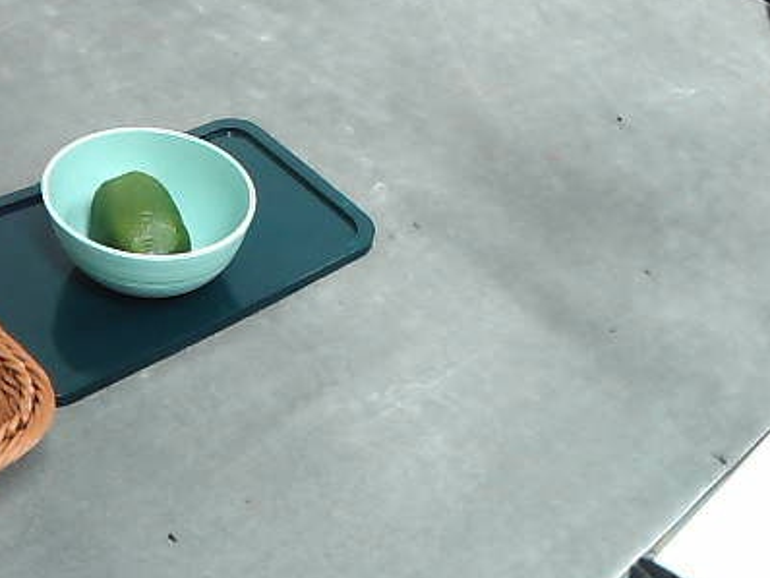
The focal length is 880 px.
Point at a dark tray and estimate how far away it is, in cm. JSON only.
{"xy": [88, 333], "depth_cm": 50.4}
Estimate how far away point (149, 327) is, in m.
0.52
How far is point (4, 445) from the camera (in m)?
0.38
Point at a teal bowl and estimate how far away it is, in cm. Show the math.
Location: (207, 184)
Edges: (49, 212), (254, 212)
Span in pixels = 254 - 49 = 205 px
Physical span ≈ 11.9 cm
Depth = focal length · physical span / span in pixels = 880 · 11.9 / 205 = 51.1 cm
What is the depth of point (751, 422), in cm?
53.7
